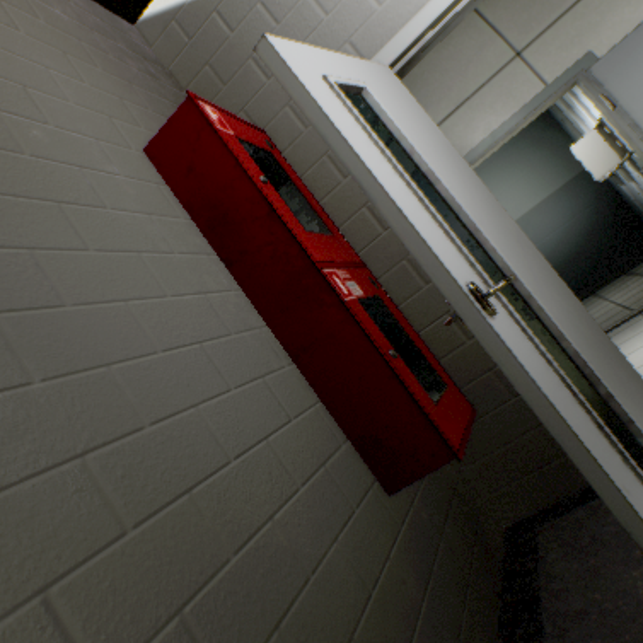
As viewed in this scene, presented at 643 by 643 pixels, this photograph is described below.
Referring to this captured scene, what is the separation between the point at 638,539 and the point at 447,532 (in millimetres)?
674

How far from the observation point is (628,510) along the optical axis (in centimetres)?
162

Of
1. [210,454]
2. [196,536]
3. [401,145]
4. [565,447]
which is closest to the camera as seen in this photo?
[196,536]

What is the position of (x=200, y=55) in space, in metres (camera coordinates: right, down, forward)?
(-0.68, -1.44, 3.00)

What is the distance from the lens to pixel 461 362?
271cm

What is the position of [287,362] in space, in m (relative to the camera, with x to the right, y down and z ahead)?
(-0.13, 0.15, 1.94)

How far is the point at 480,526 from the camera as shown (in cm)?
246

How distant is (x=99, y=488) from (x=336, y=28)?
2.54m

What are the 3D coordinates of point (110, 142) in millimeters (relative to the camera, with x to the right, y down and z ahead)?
(-761, -633, 1913)

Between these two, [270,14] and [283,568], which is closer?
[283,568]

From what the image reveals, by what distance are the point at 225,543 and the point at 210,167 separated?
1.38 metres

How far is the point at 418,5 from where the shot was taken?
263 cm

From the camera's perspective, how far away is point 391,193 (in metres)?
1.77

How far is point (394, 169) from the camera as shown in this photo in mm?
1908

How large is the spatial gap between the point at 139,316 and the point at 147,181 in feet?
2.51

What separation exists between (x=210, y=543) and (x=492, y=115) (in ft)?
18.0

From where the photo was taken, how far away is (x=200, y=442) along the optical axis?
1.27m

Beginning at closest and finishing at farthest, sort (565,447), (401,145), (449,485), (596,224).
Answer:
(565,447)
(401,145)
(449,485)
(596,224)

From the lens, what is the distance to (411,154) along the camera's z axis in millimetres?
2153

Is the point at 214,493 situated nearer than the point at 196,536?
No

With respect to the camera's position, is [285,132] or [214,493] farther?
[285,132]

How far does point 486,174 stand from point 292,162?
7.07 m
